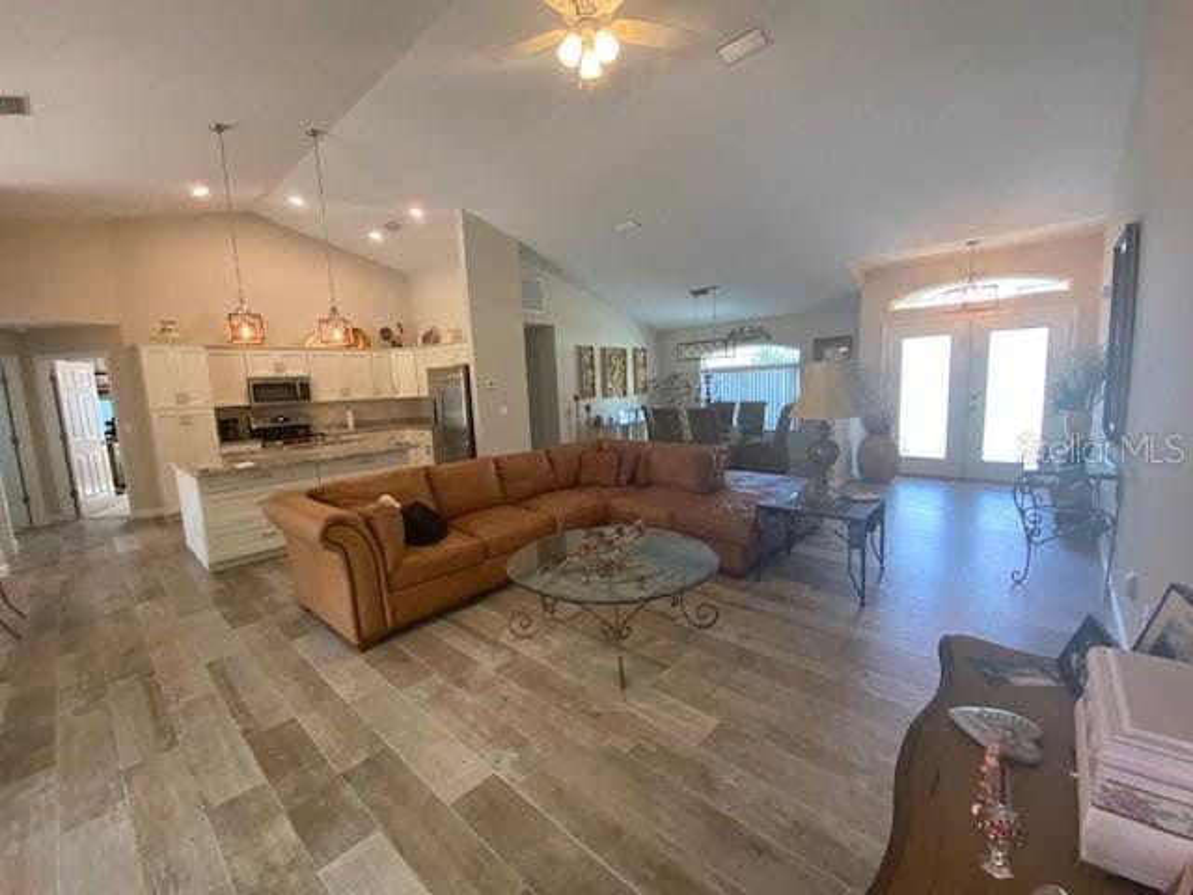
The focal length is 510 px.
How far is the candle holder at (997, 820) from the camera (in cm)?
86.3
